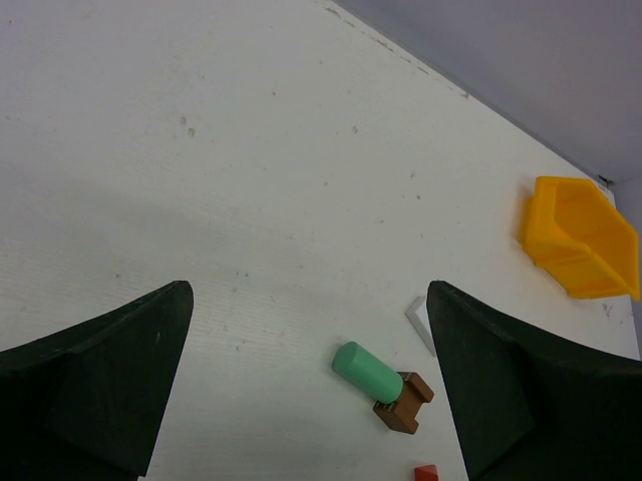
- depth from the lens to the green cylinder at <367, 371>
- 32.8 cm
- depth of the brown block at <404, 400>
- 34.4 cm
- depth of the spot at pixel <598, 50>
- 54.2 cm
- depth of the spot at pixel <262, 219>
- 33.9 cm
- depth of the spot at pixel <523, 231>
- 56.5 cm
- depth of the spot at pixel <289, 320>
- 32.9 cm
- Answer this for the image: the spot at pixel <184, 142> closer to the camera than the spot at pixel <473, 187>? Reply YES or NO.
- YES
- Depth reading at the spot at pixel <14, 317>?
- 23.1 cm
